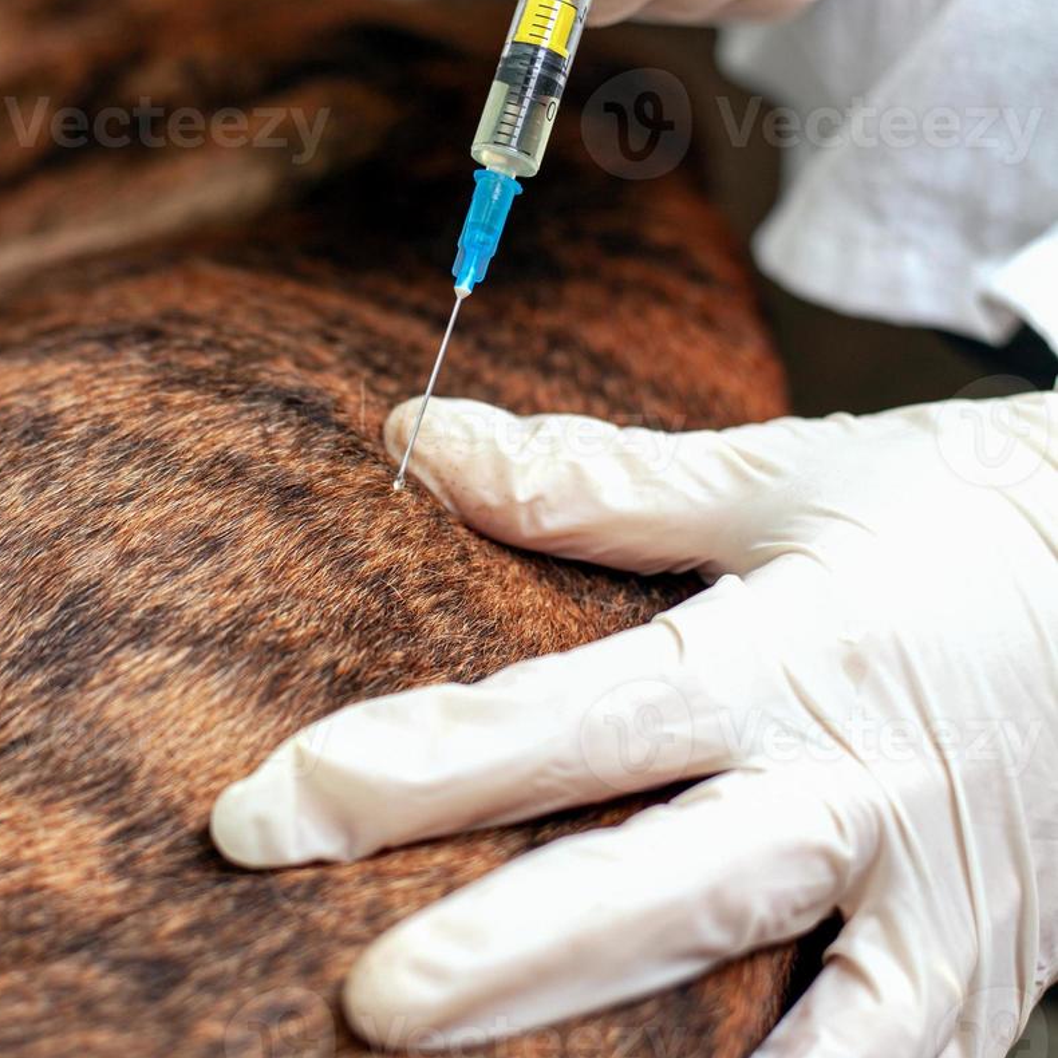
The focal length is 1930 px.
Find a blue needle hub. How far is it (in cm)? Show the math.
Position in the image: (482, 227)
Edge pixels: (461, 295), (500, 172)
Size in pixels = √((500 − 461)² + (295 − 172)²) = 129 px
Physical size ≈ 1.9 cm
Distance from the camera = focal length × physical size / size in pixels = 1930 × 1.9 / 129 = 28.4 cm
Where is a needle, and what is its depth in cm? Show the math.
Position in the image: (427, 391)
Edge pixels: (395, 490), (462, 292)
Size in pixels = √((462 − 395)² + (490 − 292)²) = 209 px
Physical size ≈ 3.0 cm
Distance from the camera = focal length × physical size / size in pixels = 1930 × 3.0 / 209 = 27.7 cm
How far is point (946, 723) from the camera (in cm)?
25.6
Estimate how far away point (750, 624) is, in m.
0.259
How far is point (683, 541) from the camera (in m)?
0.282
